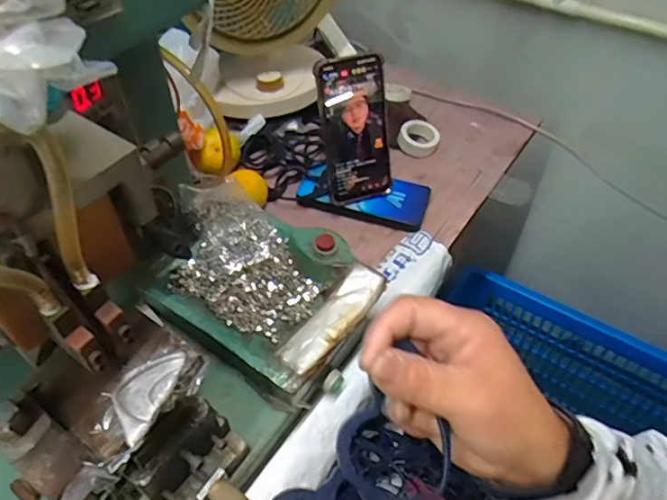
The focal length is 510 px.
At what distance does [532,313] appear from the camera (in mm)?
1026

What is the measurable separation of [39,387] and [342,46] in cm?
67.8

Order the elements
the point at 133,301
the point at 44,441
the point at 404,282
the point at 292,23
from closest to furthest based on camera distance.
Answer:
the point at 44,441, the point at 133,301, the point at 404,282, the point at 292,23

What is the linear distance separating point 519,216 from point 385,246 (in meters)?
0.555

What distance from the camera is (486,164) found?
2.366ft

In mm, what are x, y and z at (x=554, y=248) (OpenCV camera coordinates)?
(469, -3, 1130)

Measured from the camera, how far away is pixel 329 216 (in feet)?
2.129

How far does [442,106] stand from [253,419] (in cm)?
57.9

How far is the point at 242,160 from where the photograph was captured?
702 mm

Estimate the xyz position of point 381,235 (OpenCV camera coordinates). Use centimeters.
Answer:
(5.7, -1.8, 62.8)

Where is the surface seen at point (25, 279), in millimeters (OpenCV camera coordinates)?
(-128, 12, 205)

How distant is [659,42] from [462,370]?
791 mm

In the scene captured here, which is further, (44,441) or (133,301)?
(133,301)

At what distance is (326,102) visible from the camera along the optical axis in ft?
1.874

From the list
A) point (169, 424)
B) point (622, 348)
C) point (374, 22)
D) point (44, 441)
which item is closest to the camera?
point (44, 441)

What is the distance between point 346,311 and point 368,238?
171mm

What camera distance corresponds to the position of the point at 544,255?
45.65 inches

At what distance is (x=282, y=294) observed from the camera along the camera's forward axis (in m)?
0.496

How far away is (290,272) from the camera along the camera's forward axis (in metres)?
0.509

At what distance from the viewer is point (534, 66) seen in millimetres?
975

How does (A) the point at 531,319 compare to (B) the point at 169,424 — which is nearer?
(B) the point at 169,424

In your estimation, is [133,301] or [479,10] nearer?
[133,301]

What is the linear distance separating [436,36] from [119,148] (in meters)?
0.925
